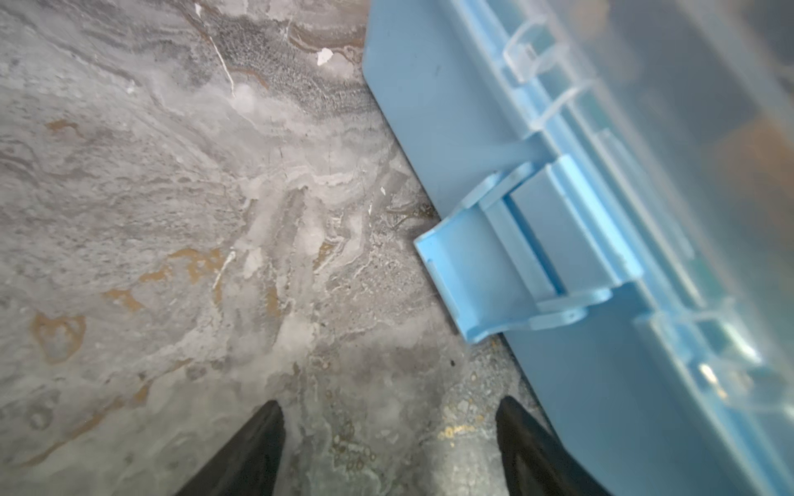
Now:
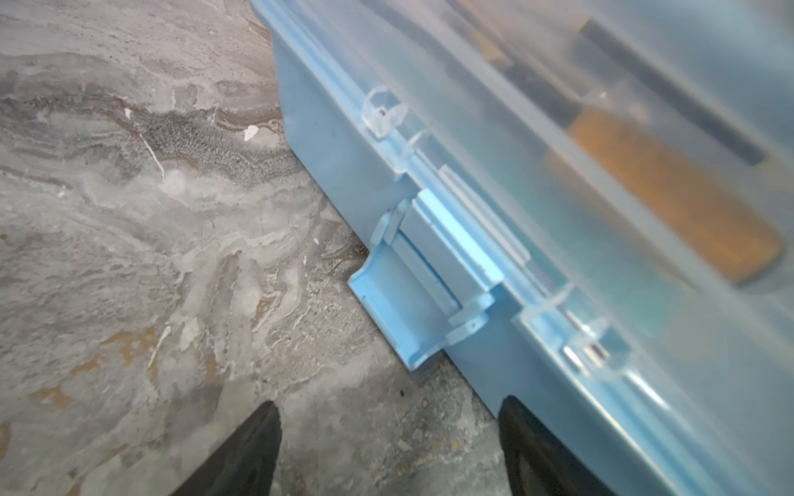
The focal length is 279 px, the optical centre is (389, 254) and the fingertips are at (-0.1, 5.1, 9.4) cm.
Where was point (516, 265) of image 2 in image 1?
[660, 262]
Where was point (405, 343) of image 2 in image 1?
[465, 316]
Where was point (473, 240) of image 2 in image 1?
[617, 225]
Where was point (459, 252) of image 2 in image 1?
[594, 236]
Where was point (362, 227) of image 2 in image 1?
[440, 185]
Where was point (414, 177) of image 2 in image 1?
[550, 139]
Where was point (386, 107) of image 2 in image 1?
[535, 46]
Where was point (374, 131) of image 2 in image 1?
[515, 73]
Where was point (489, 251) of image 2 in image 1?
[630, 241]
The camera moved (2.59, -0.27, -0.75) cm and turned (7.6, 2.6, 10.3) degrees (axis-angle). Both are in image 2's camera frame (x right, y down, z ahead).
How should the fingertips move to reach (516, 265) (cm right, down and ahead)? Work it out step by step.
Match in image 1: (660, 262)
Lens distortion: small
Without the rotation = (660, 262) rotated by (-7.6, -2.6, -10.3) degrees = (637, 252)
Shift in x = 637 - 516 = 121 px
Pixels from centre = 637 - 389 = 248 px
Depth = (focal length · move right - pixels from centre · move ahead) / shift = (279 · 2.59 - 248 · (-0.75)) / 121 = (722.61 - (-186)) / 121 = 908.61 / 121 = 7.5 cm
Right of the camera = (x - centre x) · depth / focal length = (516 - 389) · 7.5 / 279 = 3.4 cm
Down from the camera = (y - centre y) · depth / focal length = (265 - 254) · 7.5 / 279 = 0.3 cm
From the fingertips = (right, down, depth) - fingertips = (3.4, 0.3, 7.5) - (-0.1, 5.1, 9.4) = (3.5, -4.8, -1.9) cm
Between the fingers? no
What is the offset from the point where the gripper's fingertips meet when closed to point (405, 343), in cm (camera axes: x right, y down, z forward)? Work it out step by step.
Match in image 1: (465, 316)
Lens distortion: small
Without the rotation = (465, 316) rotated by (-7.6, -2.6, -10.3) degrees = (467, 341)
Shift in x = 467 - 405 = 62 px
Pixels from centre = 467 - 389 = 78 px
Depth = (focal length · move right - pixels from centre · move ahead) / shift = (279 · 2.59 - 78 · (-0.75)) / 62 = (722.61 - (-58.5)) / 62 = 781.11 / 62 = 12.6 cm
Right of the camera ≈ 0.7 cm
Down from the camera ≈ 3.7 cm
From the fingertips = (right, down, depth) - fingertips = (0.7, 3.7, 12.6) - (-0.1, 5.1, 9.4) = (0.8, -1.4, 3.2) cm
Between the fingers? no
